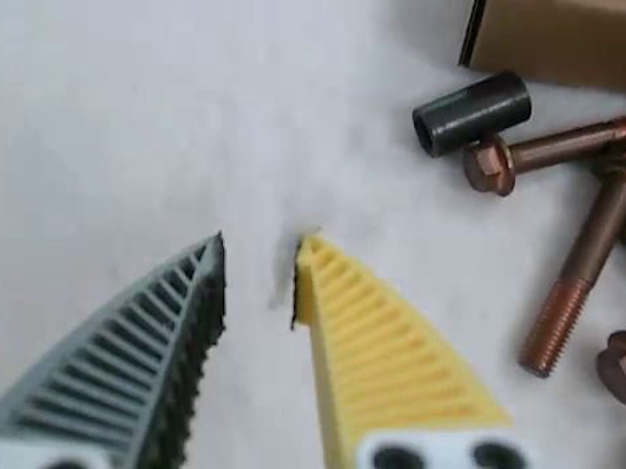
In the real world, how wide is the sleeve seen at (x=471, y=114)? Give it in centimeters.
Approx. 1.8 cm.

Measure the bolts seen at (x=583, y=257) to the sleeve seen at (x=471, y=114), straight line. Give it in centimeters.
Approx. 5.5 cm.

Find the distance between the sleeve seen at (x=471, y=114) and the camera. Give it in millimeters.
Approx. 200 mm.

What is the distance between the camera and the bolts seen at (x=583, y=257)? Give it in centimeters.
Approx. 18.0 cm.

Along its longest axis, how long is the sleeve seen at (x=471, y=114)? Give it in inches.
Approx. 1.5 in.

